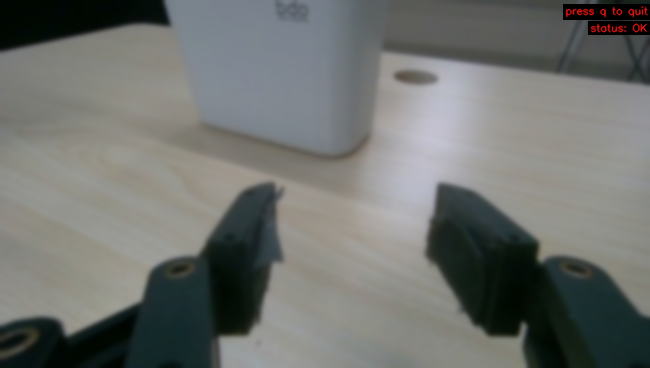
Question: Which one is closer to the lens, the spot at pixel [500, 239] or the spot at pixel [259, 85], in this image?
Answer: Of the spot at pixel [500, 239] and the spot at pixel [259, 85], the lower depth value goes to the spot at pixel [500, 239].

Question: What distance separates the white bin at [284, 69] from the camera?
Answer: In camera coordinates, the white bin at [284, 69] has a depth of 0.21 metres.

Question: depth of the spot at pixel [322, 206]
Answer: Relative to the camera, the spot at pixel [322, 206] sits at a depth of 0.20 metres.

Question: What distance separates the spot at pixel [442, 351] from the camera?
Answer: The spot at pixel [442, 351] appears at a camera distance of 0.13 metres.

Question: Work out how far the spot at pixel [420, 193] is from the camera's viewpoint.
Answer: The spot at pixel [420, 193] sits 0.21 metres from the camera.

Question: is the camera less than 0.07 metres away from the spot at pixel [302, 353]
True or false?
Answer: False

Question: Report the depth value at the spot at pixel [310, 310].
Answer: The spot at pixel [310, 310] is at a depth of 0.14 metres.

